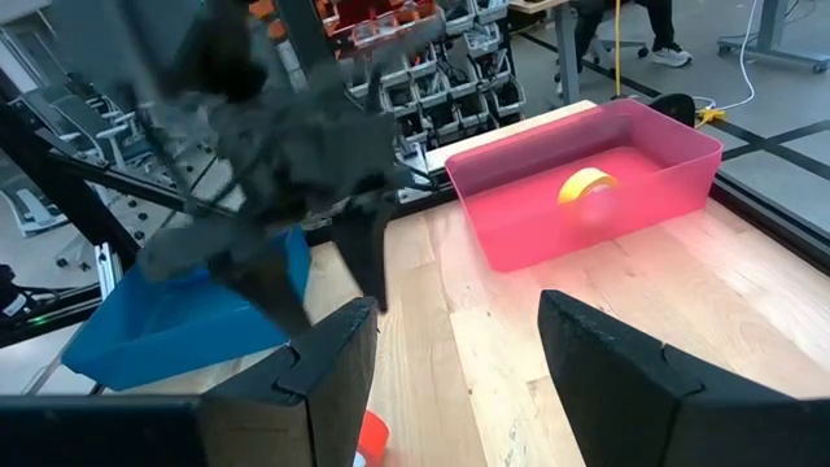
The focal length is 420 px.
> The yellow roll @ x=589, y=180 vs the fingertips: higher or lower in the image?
In the image, the yellow roll @ x=589, y=180 appears higher than the fingertips.
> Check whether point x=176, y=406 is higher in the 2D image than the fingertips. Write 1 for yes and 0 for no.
0.
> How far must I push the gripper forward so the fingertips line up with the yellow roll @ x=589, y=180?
Around 0.322 m to go.
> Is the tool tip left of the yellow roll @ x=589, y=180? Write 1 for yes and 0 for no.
1
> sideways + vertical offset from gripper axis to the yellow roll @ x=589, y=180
Move 0.163 m to the right and 0.041 m down.
